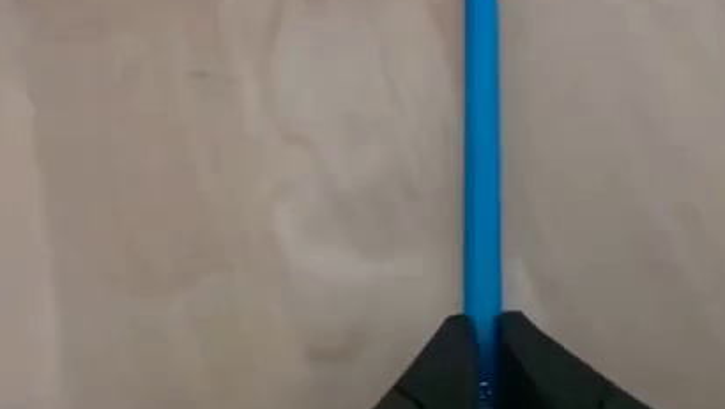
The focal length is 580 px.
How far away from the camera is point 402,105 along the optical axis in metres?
0.12

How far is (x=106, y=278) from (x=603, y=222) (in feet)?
0.32

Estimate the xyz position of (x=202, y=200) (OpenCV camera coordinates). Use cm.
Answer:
(-3.1, -0.1, 11.5)

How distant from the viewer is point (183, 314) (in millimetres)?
111

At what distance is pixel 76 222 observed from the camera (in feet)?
0.37

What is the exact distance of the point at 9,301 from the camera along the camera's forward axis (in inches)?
4.34

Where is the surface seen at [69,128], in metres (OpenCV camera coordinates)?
(-0.056, -0.014, 0.118)

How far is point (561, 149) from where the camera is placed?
11.7 cm

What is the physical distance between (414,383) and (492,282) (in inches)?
1.66

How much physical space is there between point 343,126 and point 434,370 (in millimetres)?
57

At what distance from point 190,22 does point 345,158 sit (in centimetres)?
4.3

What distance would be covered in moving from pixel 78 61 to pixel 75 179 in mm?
25

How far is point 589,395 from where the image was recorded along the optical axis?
6.8 cm

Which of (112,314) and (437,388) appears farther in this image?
(112,314)

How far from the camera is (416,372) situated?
0.08m

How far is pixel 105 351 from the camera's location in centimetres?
10.6

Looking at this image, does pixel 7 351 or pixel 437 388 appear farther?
pixel 7 351

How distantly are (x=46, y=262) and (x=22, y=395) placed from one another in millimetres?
24

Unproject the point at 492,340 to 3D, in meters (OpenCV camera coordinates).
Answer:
(0.022, 0.023, 0.095)

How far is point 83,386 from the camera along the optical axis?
0.343ft

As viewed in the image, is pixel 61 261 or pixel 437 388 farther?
pixel 61 261
